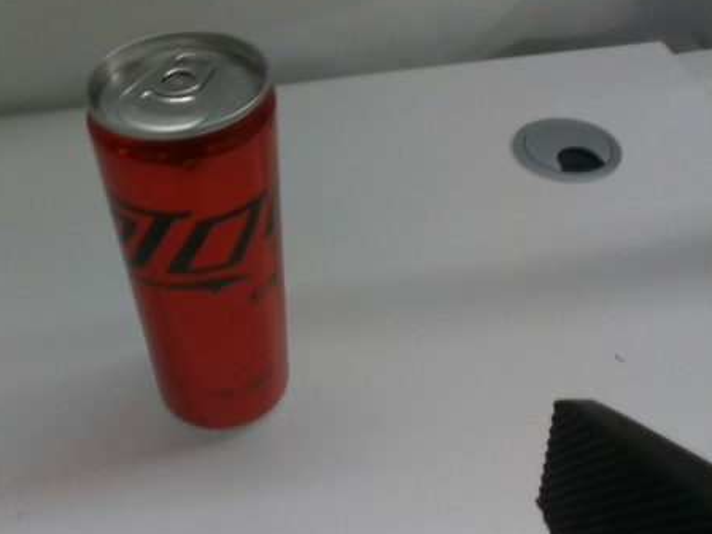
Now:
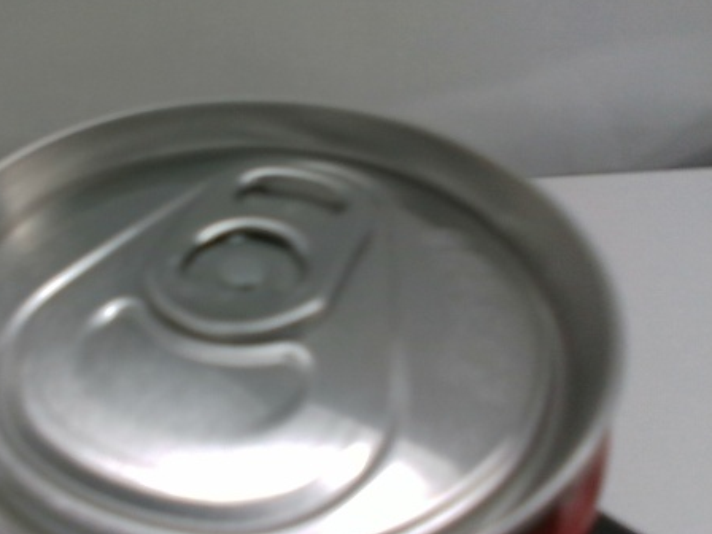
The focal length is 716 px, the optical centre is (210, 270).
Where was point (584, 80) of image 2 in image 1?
[411, 13]
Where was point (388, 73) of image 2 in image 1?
[284, 15]
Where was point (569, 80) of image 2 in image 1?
[401, 13]
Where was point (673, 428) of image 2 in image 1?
[422, 203]
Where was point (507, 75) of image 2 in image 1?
[361, 12]
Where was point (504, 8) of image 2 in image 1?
out of view
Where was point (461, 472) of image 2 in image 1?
on the gripper
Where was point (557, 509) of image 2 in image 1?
on the gripper
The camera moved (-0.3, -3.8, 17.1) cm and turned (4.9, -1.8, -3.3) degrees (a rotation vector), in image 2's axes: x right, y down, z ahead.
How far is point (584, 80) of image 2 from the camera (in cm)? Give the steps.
Match in image 1: (411, 13)
Lens distortion: small
Without the rotation = (411, 13) rotated by (-4.9, 1.8, 3.3) degrees = (442, 90)
Shift in x = 442 - 584 = -142 px
Pixels from centre = 442 - 210 = 232 px
Depth = (focal length * move right - pixels from centre * move ahead) / shift = (716 * (-0.3) - 232 * 17.1) / (-142) = (-214.8 - 3967.2) / (-142) = -4182 / (-142) = 29.5 cm
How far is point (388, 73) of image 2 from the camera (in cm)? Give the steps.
Match in image 1: (284, 15)
Lens distortion: small
Without the rotation = (284, 15) rotated by (-4.9, 1.8, 3.3) degrees = (317, 86)
Shift in x = 317 - 388 = -71 px
Pixels from centre = 317 - 210 = 107 px
Depth = (focal length * move right - pixels from centre * move ahead) / shift = (716 * (-0.3) - 107 * 17.1) / (-71) = (-214.8 - 1829.7) / (-71) = -2044.5 / (-71) = 28.8 cm
